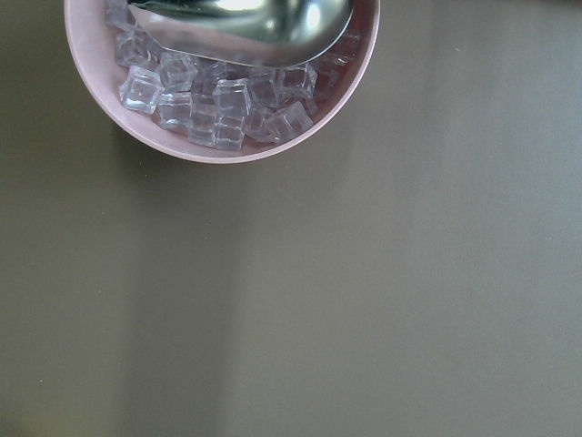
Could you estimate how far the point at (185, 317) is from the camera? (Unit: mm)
365 millimeters

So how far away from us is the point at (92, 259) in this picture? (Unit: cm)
36.5 centimeters

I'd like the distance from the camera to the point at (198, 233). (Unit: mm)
363 millimeters

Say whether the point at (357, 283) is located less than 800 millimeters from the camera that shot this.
yes

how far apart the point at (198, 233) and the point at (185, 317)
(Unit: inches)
2.9 inches

